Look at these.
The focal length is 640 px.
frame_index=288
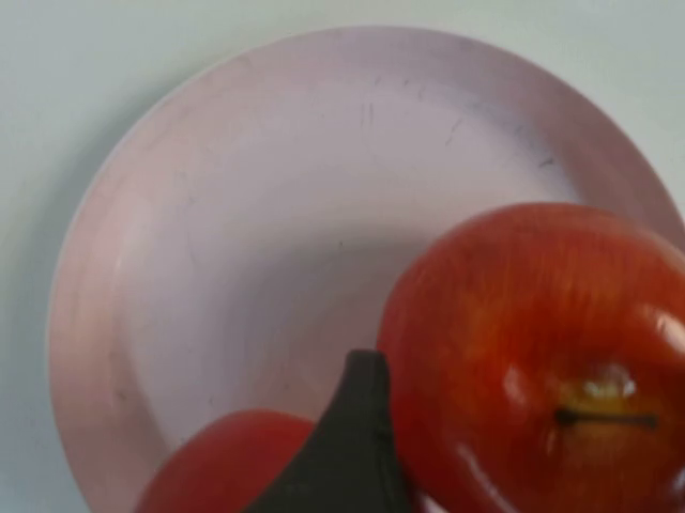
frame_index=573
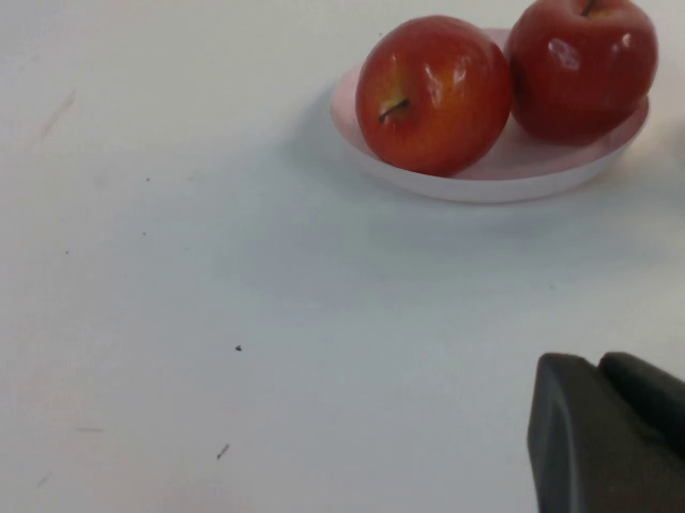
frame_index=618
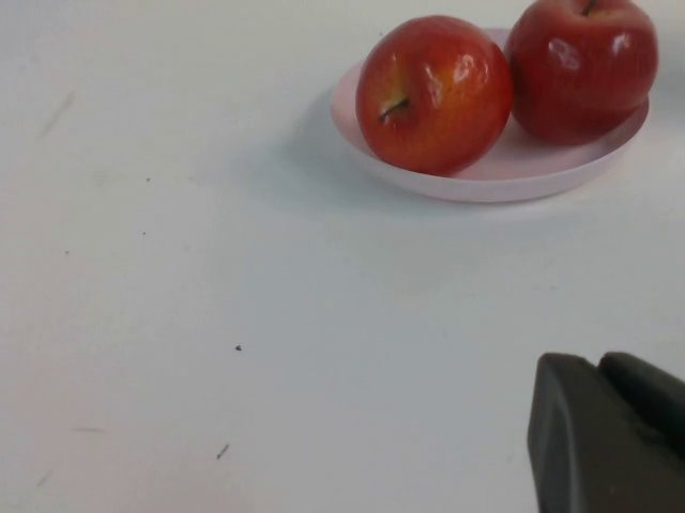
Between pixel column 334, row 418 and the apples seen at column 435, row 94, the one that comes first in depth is pixel column 334, row 418.
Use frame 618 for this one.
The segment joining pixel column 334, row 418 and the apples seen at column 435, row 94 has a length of 15.7 cm.
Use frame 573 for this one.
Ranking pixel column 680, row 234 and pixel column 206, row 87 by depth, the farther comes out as pixel column 206, row 87.
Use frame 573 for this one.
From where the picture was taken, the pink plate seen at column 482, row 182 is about 32.0 cm away.
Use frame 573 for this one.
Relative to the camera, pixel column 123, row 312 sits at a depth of 31.2 cm.
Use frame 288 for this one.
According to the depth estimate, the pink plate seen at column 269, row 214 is 20.5 cm from the camera.
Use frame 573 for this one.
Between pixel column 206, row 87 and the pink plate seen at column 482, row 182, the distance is 24.5 cm.
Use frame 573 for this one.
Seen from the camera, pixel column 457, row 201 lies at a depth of 34.8 cm.
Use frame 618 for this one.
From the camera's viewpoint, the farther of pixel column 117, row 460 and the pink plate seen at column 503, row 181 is the pink plate seen at column 503, row 181.
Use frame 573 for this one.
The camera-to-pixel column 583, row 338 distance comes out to 27.3 cm.
